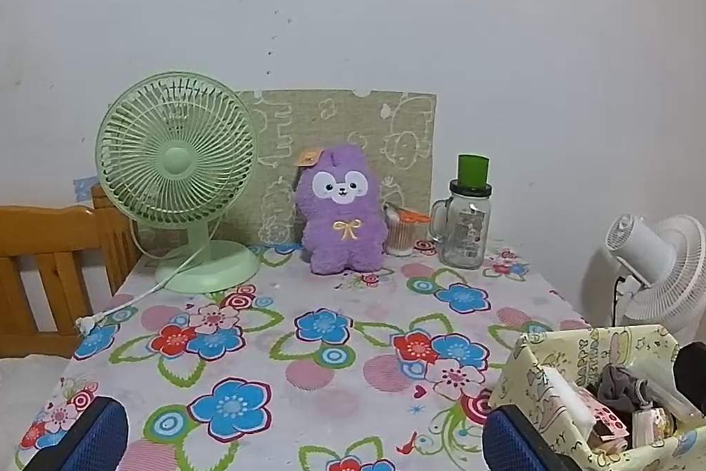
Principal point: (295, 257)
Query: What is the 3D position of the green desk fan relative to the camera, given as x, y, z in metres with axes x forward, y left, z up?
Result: 0.500, 0.157, 0.170
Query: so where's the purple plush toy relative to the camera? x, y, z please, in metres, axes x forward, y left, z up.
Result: 0.678, -0.058, 0.138
